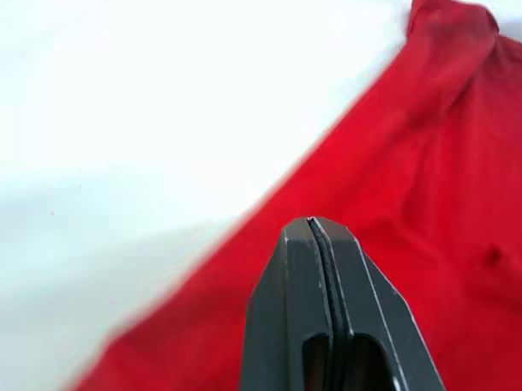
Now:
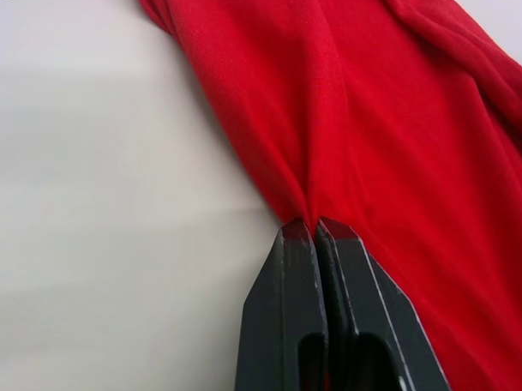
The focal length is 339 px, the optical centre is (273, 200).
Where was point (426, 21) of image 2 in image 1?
out of view
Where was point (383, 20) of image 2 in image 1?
out of view
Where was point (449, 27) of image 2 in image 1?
out of view
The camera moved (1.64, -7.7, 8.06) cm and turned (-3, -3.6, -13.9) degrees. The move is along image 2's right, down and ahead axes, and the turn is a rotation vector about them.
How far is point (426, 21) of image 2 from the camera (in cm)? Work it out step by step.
In image 1: out of view, so can't triangulate
Estimated depth ≈ 16.2 cm
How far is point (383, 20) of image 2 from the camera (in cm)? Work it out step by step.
In image 1: out of view, so can't triangulate
Estimated depth ≈ 16.4 cm
